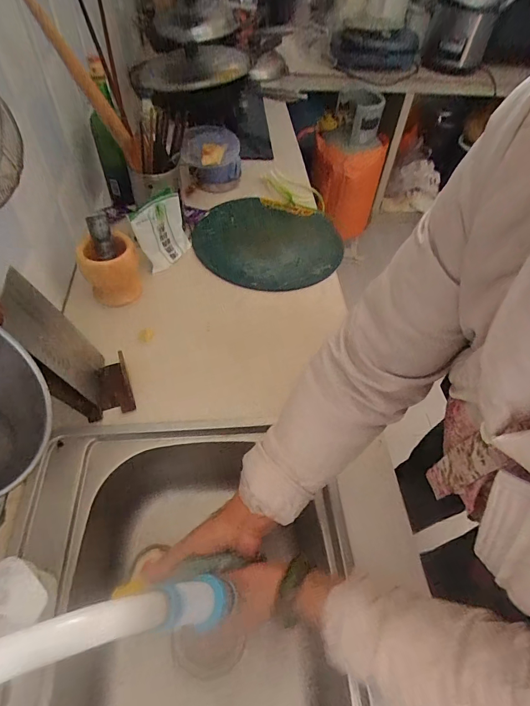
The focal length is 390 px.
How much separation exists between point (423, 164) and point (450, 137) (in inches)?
9.12

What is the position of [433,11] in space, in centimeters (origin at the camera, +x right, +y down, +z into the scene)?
(69.7, -141.3, 160.8)

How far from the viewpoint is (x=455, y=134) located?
79.13 inches

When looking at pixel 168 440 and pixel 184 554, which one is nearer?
pixel 184 554

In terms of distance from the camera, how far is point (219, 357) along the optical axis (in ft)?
3.17

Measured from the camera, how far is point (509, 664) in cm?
28.0

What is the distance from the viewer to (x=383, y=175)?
1828mm

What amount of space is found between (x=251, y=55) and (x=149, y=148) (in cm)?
60.9

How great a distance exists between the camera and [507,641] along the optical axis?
11.61 inches

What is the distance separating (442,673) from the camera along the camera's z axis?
0.30 m

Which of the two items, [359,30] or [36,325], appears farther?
[359,30]

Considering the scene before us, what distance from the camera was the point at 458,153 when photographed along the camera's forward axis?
203.6cm

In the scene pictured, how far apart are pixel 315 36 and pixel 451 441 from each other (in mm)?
1736

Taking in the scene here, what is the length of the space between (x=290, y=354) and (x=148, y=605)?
2.635ft

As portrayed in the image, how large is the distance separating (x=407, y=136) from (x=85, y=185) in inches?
64.38

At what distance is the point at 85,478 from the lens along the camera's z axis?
52.9 centimetres

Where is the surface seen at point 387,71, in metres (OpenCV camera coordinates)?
(0.497, -1.138, 1.571)

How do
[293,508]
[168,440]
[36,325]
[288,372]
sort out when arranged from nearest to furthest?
1. [293,508]
2. [36,325]
3. [168,440]
4. [288,372]

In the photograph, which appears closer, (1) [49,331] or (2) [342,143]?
(1) [49,331]

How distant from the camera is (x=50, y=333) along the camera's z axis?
1.669ft

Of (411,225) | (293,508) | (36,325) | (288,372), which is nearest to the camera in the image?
(293,508)

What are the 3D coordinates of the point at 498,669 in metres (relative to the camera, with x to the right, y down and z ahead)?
(0.169, 0.229, 0.281)

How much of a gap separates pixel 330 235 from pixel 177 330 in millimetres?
409
